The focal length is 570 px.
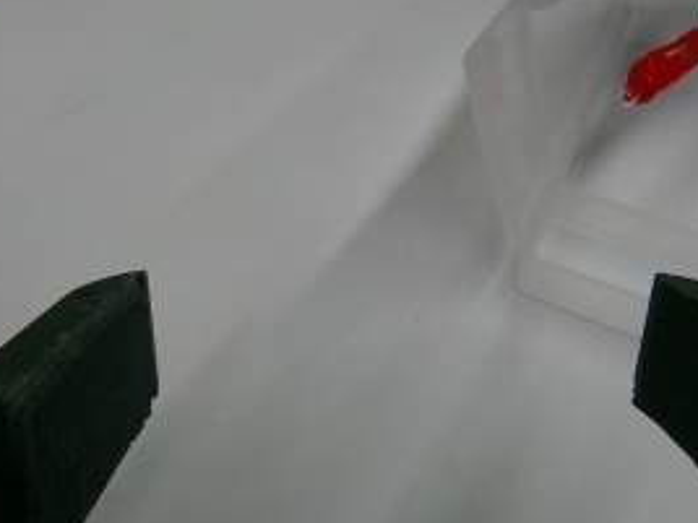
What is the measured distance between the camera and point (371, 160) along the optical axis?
0.842 ft

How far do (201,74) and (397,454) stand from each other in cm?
22.4

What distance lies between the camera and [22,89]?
11.40 inches

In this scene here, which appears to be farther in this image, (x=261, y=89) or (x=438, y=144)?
(x=261, y=89)

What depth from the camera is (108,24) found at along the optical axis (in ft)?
1.086

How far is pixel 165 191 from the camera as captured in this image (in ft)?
0.796

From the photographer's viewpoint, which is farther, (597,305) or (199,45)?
(199,45)

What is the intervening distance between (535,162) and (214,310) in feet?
0.421

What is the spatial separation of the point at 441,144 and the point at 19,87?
0.219 meters

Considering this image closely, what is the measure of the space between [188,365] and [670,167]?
225mm

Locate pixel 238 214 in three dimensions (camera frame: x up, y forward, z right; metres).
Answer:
(0.019, 0.234, -0.046)

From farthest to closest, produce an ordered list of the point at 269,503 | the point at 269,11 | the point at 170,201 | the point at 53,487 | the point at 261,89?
1. the point at 269,11
2. the point at 261,89
3. the point at 170,201
4. the point at 269,503
5. the point at 53,487

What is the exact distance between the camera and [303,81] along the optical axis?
296 mm

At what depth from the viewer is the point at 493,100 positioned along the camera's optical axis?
16.7cm

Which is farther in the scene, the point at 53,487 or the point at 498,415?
the point at 498,415

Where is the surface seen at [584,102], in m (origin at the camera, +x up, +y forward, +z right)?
(0.075, 0.268, 0.112)

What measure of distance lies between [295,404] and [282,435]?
0.036 feet

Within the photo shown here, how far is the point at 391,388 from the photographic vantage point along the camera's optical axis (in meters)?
0.185

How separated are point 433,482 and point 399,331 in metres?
0.053

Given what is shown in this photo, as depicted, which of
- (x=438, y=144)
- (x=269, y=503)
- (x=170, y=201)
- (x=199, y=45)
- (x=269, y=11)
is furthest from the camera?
(x=269, y=11)

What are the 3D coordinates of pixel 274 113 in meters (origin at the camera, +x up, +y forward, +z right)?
(0.073, 0.278, -0.037)

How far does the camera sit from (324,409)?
0.589 ft

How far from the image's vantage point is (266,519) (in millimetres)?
158
